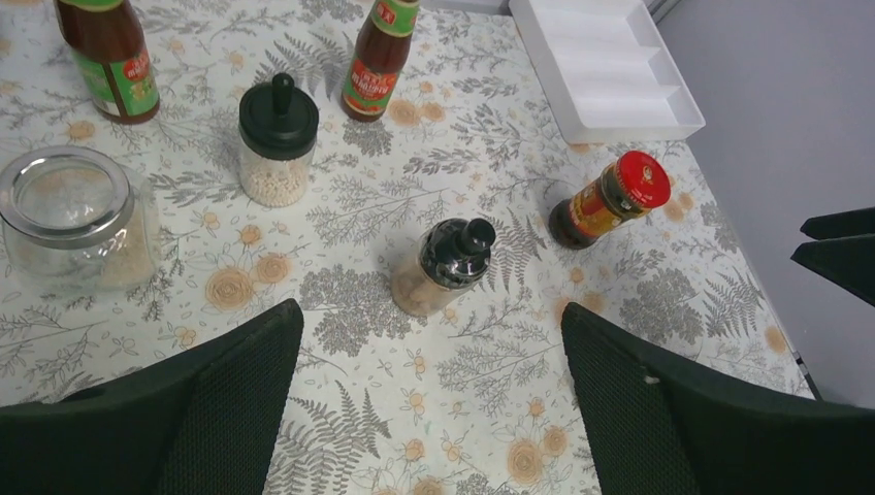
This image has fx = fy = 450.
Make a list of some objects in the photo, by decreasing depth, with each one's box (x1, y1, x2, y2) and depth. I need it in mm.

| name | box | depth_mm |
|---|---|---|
| white plastic tray | [510, 0, 705, 143] | 730 |
| jar with red lid | [549, 151, 671, 250] | 441 |
| brown sauce bottle | [341, 0, 420, 122] | 416 |
| clear glass jar | [390, 252, 473, 318] | 406 |
| clear glass jar | [239, 138, 316, 207] | 395 |
| glass shaker bottle | [391, 219, 496, 317] | 357 |
| glass shaker bottle | [239, 73, 319, 207] | 349 |
| brown sauce bottle | [55, 0, 160, 124] | 325 |
| clear glass jar | [0, 146, 161, 295] | 278 |

